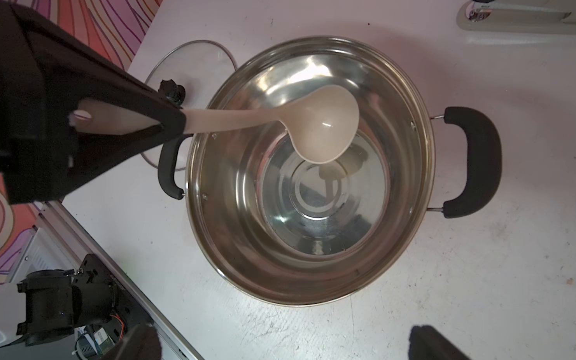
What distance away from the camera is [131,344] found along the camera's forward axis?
0.080m

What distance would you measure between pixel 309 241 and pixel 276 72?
21.1 cm

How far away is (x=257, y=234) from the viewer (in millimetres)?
354

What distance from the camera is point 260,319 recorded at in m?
0.360

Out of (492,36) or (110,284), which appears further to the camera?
(110,284)

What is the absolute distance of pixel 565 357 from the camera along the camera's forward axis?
0.796ft

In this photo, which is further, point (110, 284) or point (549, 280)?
point (110, 284)

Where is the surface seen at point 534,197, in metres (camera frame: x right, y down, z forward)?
(0.266, 0.018, 0.281)

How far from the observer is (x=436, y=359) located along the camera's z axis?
76 mm

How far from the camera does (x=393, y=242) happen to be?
0.750ft

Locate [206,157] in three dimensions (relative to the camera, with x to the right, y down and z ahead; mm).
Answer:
(-103, -26, 333)

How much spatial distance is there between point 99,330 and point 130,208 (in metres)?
0.203

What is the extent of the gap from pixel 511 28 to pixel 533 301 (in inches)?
11.57

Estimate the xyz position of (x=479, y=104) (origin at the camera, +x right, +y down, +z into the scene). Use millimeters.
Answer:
(234, -85, 322)

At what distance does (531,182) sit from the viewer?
28.5cm

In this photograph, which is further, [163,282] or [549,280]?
[163,282]

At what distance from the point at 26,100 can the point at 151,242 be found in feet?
1.435

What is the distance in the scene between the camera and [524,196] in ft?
0.934

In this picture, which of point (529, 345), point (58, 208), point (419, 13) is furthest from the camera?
point (58, 208)

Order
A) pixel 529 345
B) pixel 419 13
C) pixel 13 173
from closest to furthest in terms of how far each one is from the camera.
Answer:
pixel 13 173
pixel 529 345
pixel 419 13

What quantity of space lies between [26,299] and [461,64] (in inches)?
25.37

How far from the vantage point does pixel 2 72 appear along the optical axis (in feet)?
0.274

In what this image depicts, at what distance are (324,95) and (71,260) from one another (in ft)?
1.904
